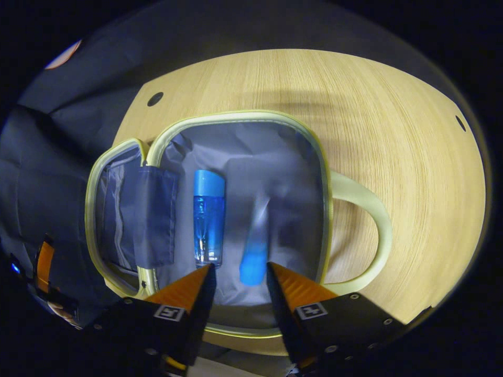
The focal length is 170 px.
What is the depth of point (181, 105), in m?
0.306
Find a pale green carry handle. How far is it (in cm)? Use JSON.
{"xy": [371, 209], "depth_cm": 13.1}
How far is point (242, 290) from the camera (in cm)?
19.8
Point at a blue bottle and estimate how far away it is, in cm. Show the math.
Position in the image: (208, 217)
Edge pixels: (193, 218), (224, 218)
Apparent span = 224 - 193 = 31 px
Actual span: about 3.9 cm
Depth = focal length * actual span / apparent span = 170 * 3.9 / 31 = 21.4 cm
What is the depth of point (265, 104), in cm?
24.0
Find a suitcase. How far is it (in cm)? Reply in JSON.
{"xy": [236, 115], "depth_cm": 17.0}
